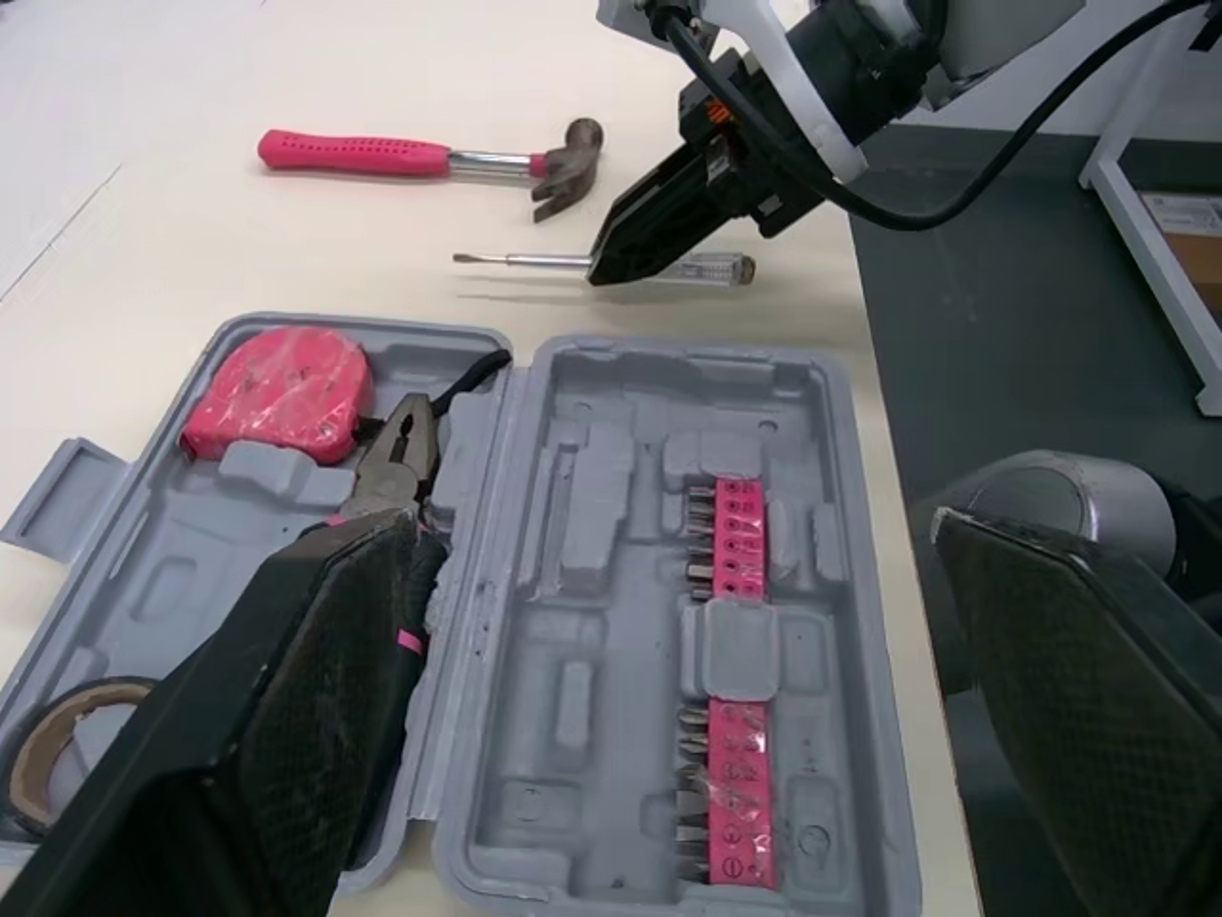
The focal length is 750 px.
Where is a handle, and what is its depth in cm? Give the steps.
Location: (281, 148)
Edge pixels: (258, 148), (447, 159)
Size in pixels = √((447 - 258)² + (159 - 148)²) = 189 px
Actual size ≈ 10.0 cm
Distance = focal length · actual size / size in pixels = 750 · 10.0 / 189 = 39.7 cm
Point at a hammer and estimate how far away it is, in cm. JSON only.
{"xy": [566, 170], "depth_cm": 37.4}
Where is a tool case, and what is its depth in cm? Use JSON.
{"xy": [575, 644], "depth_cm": 22.6}
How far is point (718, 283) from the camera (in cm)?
33.7
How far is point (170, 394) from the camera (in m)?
0.298
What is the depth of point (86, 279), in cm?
34.5
